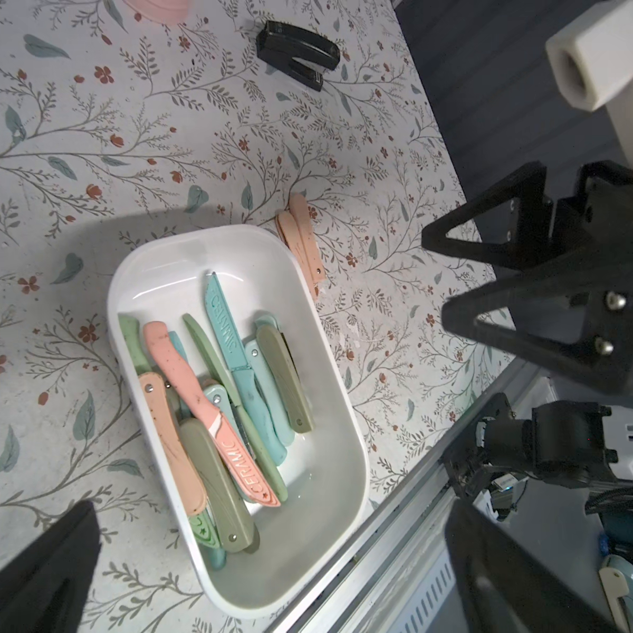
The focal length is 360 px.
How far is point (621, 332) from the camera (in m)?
0.148
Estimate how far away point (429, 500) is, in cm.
43.3
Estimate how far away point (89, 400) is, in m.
0.256
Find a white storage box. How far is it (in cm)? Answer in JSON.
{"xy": [156, 288], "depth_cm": 29.7}
